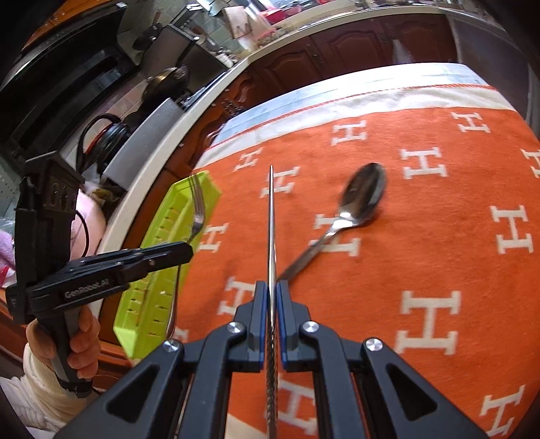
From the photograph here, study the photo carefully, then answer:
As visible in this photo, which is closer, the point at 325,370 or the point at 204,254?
the point at 325,370

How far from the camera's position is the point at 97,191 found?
0.423 metres

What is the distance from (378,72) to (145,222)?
63.7cm

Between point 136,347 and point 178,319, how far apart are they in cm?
7.4

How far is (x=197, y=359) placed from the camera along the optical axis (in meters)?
0.065

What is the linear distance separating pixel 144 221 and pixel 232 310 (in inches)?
15.23

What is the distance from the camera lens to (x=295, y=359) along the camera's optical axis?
0.067 meters

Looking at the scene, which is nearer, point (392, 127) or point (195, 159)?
point (392, 127)

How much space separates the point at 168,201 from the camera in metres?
0.356

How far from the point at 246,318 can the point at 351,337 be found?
8.8 cm

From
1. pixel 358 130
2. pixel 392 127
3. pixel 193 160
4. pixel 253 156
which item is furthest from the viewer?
pixel 193 160

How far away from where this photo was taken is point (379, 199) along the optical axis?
15.2cm

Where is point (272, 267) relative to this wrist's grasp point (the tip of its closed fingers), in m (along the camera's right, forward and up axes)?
(0.000, 0.002, 0.014)

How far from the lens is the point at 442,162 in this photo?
0.142 metres

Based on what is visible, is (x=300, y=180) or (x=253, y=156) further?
(x=253, y=156)

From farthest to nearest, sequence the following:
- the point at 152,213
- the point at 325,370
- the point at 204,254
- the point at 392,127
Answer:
the point at 152,213
the point at 204,254
the point at 392,127
the point at 325,370

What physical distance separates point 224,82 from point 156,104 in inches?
12.70

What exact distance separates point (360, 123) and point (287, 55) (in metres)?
0.905

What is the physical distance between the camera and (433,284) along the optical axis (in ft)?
0.361

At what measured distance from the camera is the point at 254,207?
0.260 meters

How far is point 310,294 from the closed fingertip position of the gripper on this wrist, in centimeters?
4.9

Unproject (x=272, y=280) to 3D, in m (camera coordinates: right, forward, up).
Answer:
(0.001, 0.126, -0.030)

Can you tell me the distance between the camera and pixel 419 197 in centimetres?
14.5

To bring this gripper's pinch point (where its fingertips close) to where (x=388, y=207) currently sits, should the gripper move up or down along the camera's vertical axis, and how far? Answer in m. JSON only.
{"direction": "up", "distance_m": 0.058}

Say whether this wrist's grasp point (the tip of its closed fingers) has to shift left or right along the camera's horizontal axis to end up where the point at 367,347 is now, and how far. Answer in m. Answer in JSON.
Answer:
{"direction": "right", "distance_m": 0.036}

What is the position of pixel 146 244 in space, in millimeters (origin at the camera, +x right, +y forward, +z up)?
(-220, 320, -21)

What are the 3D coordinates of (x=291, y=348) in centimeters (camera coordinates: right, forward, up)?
(0.8, 7.2, -4.5)
